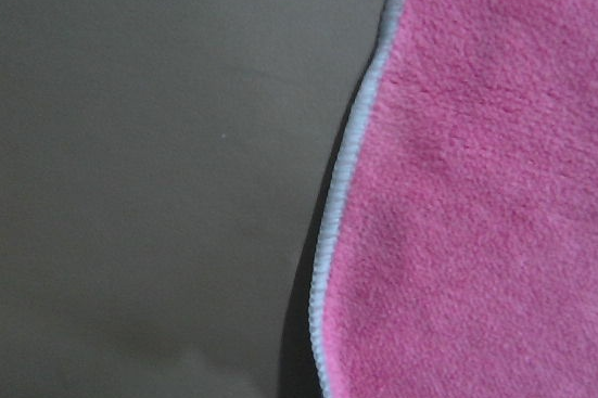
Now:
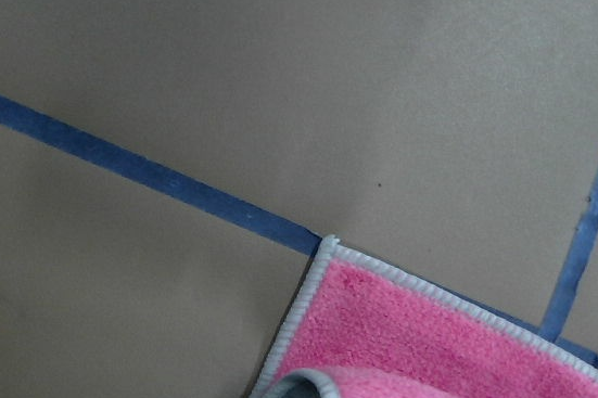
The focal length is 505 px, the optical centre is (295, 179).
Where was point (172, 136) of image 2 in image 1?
out of view
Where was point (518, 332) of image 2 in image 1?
out of view
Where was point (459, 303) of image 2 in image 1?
out of view
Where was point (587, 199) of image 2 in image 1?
out of view
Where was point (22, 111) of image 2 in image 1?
out of view
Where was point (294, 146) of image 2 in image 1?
out of view
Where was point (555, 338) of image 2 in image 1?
out of view
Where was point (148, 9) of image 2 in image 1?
out of view
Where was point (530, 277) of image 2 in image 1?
out of view
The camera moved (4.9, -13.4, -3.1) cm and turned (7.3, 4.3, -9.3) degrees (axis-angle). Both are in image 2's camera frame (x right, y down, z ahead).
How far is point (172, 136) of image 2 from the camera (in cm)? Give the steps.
Match in image 1: out of view, so can't triangulate
Depth by eye ≈ 20.4 cm
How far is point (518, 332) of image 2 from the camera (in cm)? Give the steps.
Match in image 1: out of view, so can't triangulate
Depth by eye ≈ 21.3 cm
